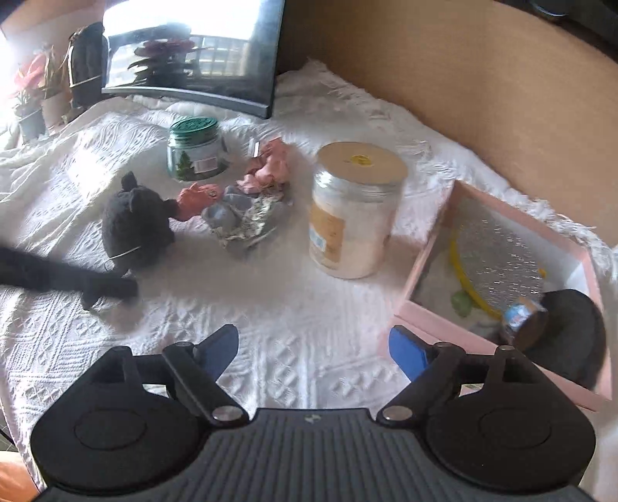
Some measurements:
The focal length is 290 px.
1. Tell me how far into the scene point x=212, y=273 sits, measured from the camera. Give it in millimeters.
~243 mm
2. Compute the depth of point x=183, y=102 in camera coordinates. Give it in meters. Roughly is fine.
~0.43 m
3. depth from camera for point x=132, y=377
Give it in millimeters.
~62 mm
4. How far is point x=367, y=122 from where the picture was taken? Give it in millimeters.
~330 mm
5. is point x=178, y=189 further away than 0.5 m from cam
No
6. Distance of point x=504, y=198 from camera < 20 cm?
No
